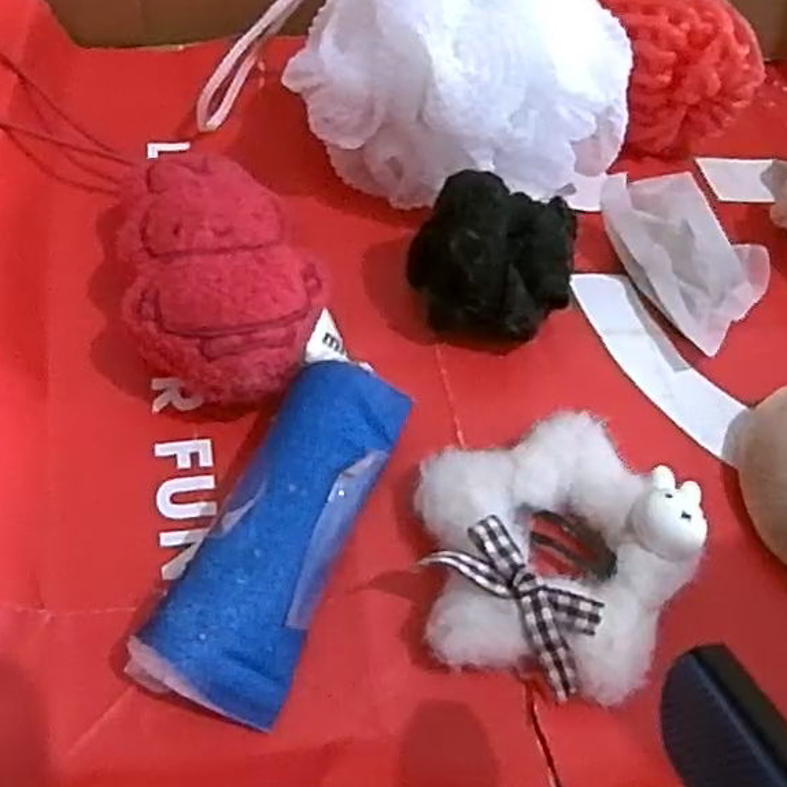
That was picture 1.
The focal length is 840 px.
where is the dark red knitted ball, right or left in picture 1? left
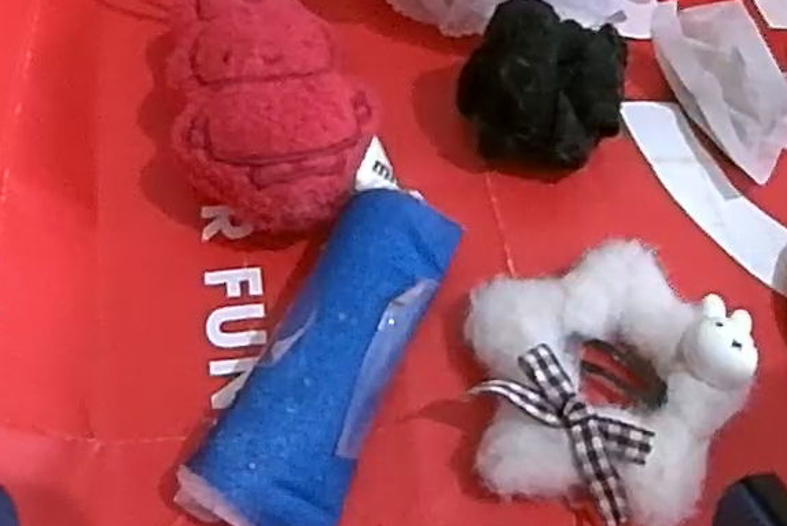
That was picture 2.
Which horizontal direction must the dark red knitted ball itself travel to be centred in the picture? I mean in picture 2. right
